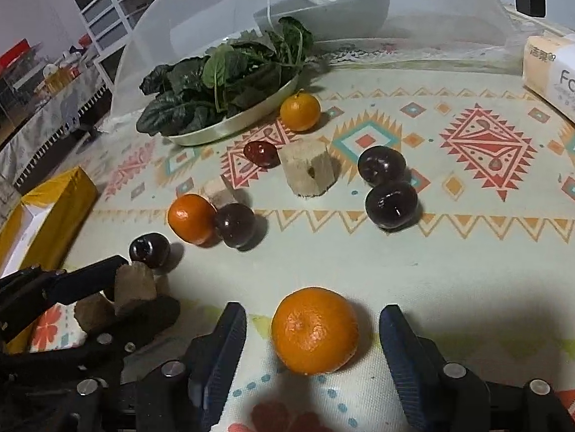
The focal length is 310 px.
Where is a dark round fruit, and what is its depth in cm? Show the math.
Pixel: (380, 164)
Endpoints: (358, 170), (404, 158)
Span in pixels = sqrt((404 - 358)^2 + (170 - 158)^2) = 48 px
True span: about 2.8 cm
Depth = focal length * true span / span in pixels = 310 * 2.8 / 48 = 18.1 cm
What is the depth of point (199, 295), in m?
0.17
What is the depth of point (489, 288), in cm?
12.6
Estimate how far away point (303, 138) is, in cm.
24.4
